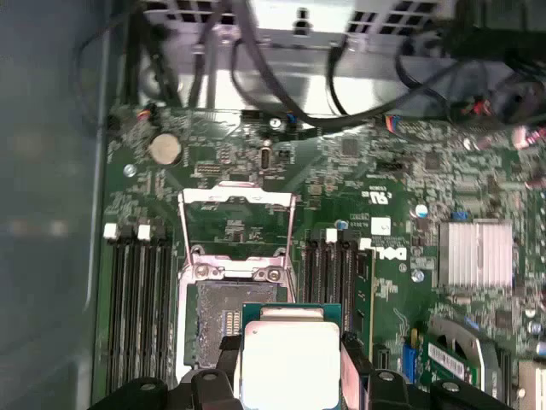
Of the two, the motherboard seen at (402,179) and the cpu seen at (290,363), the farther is the motherboard.
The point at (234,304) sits 221 mm from the camera.
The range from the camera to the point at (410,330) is 224 mm.
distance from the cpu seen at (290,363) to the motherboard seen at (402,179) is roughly 146 mm
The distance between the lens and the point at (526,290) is 233 mm.
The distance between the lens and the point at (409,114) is 233 mm.
